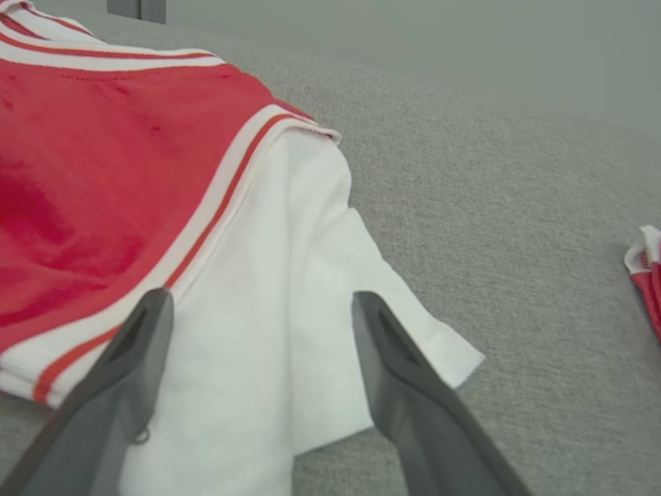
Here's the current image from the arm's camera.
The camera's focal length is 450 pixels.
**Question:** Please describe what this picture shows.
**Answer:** The picture shows two dark gripper fingers above red and white fabric with striped trim, which lies on a grey textured surface.

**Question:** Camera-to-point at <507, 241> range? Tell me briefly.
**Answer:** Depth: 20.0 centimeters.

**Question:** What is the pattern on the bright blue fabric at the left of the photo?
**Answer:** The fabric at the left is red rather than blue, and it has white trim with red stripes.

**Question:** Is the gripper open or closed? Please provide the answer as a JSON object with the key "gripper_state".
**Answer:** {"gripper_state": "open"}

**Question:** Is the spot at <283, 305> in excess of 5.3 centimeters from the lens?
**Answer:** Yes

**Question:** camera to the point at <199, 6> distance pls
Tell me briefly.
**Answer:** Somewhere near 55.0 centimeters.

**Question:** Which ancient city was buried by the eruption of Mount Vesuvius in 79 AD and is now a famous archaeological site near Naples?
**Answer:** The city was Pompeii.

